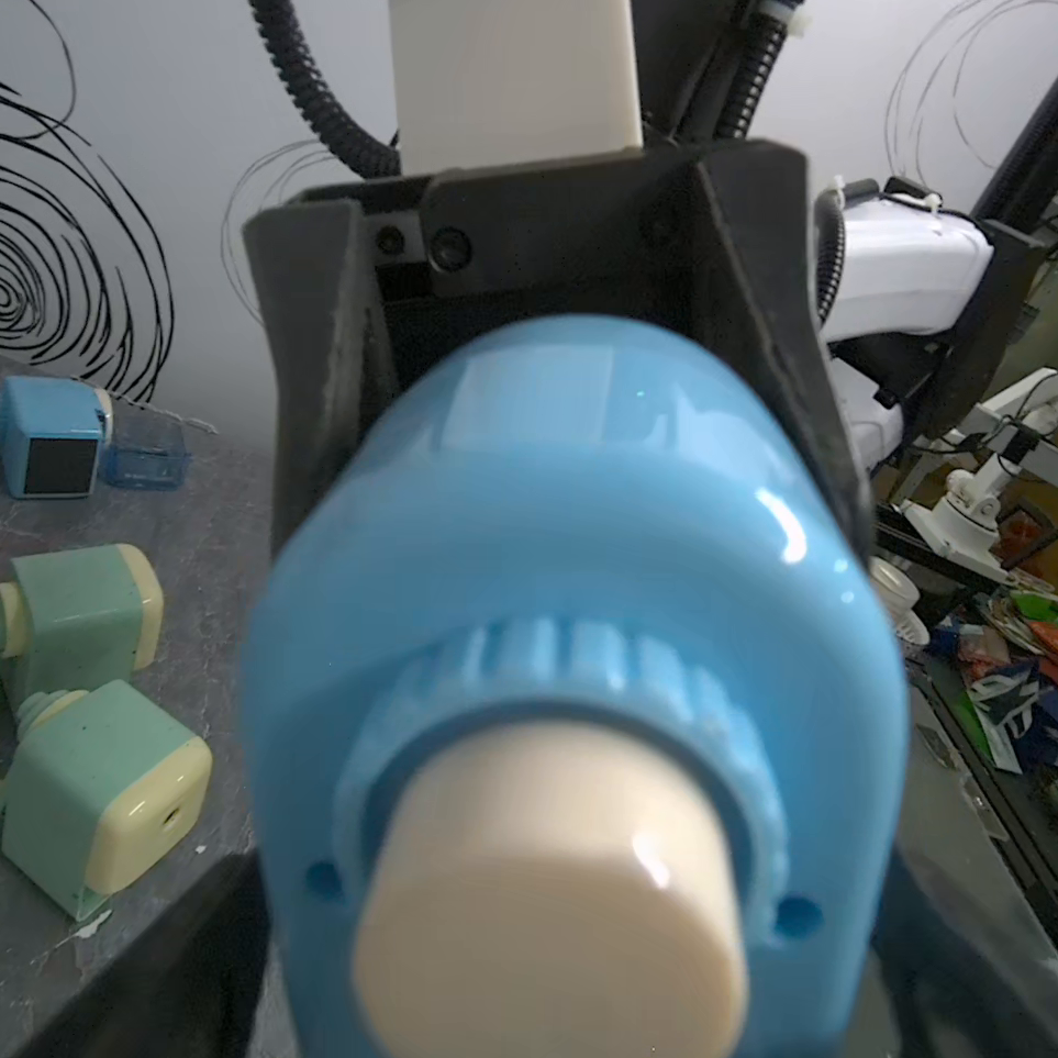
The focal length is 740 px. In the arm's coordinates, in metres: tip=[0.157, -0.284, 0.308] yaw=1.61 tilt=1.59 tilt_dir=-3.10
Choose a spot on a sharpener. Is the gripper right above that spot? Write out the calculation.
Sharpener: pixel (578, 600)
Going straight down, the gripper lands at: (565, 883)
Gap right in the image ≈ -0.021 m
Gap up in the image ≈ -0.013 m (as if seen from straight overhead; perspective puts the point's pixel above the landing spot)
Image right, in the arm's axes = (cos(yaw), sin(yaw)) = (cos(1.61), sin(1.61)) = (-0.039, 0.999)
Image up, in the arm's axes = (-sin(yaw), cos(yaw)) = (-0.999, -0.039)
Move = gap right · image right + gap up · image up = -0.021 · (-0.039, 0.999) + (-0.013) · (-0.999, -0.039) = (0.014, -0.020) m
Goal = tip + move = (0.157, -0.284) + (0.014, -0.020) = (0.171, -0.304) m
Length of the move = √(0.014² + (-0.020)²) = 0.024 m
Lined up (within 0.02 m)? 0.024 ≥ 0.02, so no
